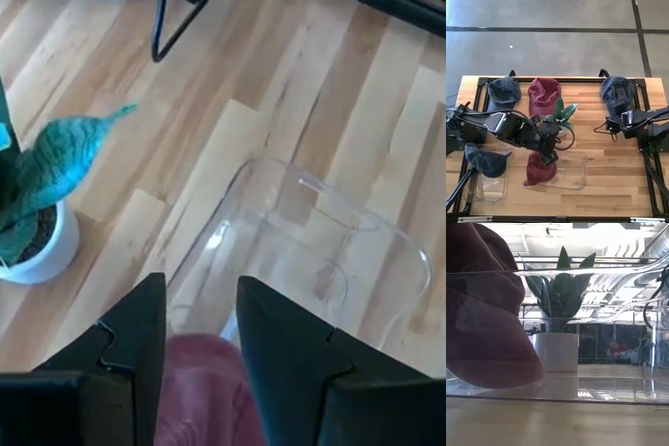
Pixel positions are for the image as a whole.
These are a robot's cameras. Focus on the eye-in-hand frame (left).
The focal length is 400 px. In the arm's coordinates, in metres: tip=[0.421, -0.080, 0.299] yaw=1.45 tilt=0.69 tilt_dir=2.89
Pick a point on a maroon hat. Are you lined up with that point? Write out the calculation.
Maroon hat: at (203, 379)
Going straight down, the gripper lands at: (153, 347)
Offset right in the image: about 0.029 m
Offset up in the image: about -0.027 m
Image right, in the arm's axes = (cos(yaw), sin(yaw)) = (cos(1.45), sin(1.45)) = (0.121, 0.993)
Image up, in the arm's axes = (-sin(yaw), cos(yaw)) = (-0.993, 0.121)
Move = offset right * image right + offset up * image up = 0.029 * (0.121, 0.993) + (-0.027) * (-0.993, 0.121) = (0.030, 0.026) m
Goal = tip + move = (0.421, -0.080) + (0.030, 0.026) = (0.451, -0.054) m
Length of the move = sqrt(0.030^2 + 0.026^2) = 0.040 m
Lined up (within 0.02 m)? 0.040 >= 0.02, so no
